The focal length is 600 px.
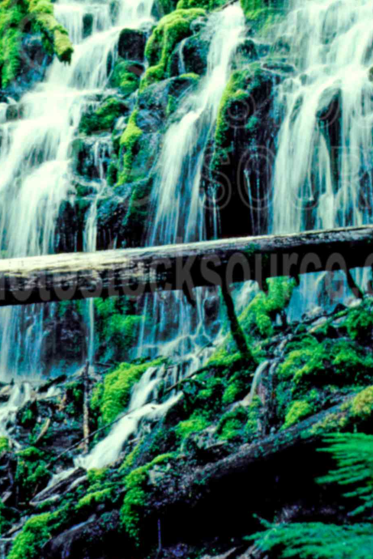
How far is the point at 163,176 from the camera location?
774 cm

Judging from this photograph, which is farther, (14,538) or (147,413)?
(147,413)

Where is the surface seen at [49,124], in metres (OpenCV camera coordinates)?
(-2.16, -2.43, 9.03)

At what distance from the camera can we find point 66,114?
9.14m

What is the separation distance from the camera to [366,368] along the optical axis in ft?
12.3

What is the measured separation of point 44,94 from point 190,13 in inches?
111

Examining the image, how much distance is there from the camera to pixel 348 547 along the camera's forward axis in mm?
1436

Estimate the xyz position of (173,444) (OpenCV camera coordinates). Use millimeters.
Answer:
(-81, 990, 3985)

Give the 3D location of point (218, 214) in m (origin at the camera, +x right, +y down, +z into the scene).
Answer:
(0.40, -0.85, 7.54)

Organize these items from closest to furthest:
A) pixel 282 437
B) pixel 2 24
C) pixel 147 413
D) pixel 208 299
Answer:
pixel 282 437 < pixel 147 413 < pixel 208 299 < pixel 2 24

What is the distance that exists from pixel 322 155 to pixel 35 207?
3.91 metres

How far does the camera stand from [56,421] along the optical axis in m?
5.49

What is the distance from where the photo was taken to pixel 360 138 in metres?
6.91

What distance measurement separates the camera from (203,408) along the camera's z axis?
14.2 ft

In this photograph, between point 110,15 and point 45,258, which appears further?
point 110,15

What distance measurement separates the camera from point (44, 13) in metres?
10.3

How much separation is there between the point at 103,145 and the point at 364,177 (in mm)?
3813

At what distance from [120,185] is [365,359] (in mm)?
4928

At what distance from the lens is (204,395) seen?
445 centimetres

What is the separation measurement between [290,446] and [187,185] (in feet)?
16.5

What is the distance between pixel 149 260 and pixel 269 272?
2.85ft

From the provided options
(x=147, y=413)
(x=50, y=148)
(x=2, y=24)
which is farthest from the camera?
(x=2, y=24)

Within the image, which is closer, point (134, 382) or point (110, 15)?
point (134, 382)
